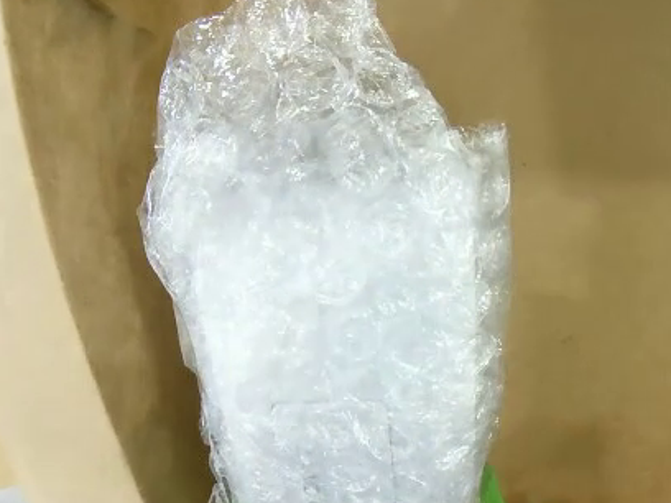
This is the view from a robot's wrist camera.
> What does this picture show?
It shows a white item wrapped in clear bubble wrap against a brown background.
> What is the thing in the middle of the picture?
A white item in bubble wrap
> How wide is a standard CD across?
12 centimetres
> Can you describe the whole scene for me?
A pale, roughly rectangular item wrapped in shiny, clear bubble wrap fills the middle of the view. Behind it is a plain brown surface, with a cream-coloured area curving down the left side. A bit of something green peeks out near the bottom, to the right of the wrapped item.
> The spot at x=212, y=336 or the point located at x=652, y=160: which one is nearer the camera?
spot at x=212, y=336
